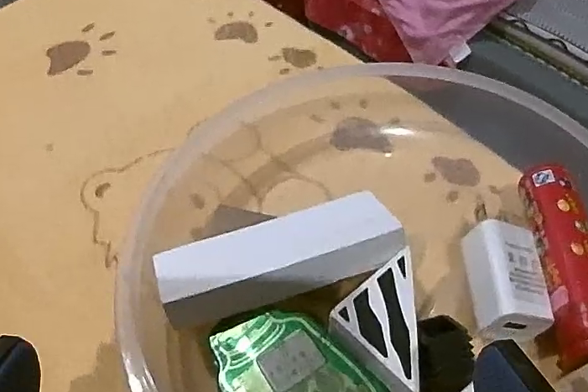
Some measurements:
<question>In a vertically flipped version of this photo, is the bowl located at 437,142 on the right or left? Return JSON.</question>
<answer>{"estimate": "right"}</answer>
<question>Would taping a card over the left half of the image leave the bowl located at 437,142 mostly uncovered? Return JSON.</question>
<answer>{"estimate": "yes"}</answer>
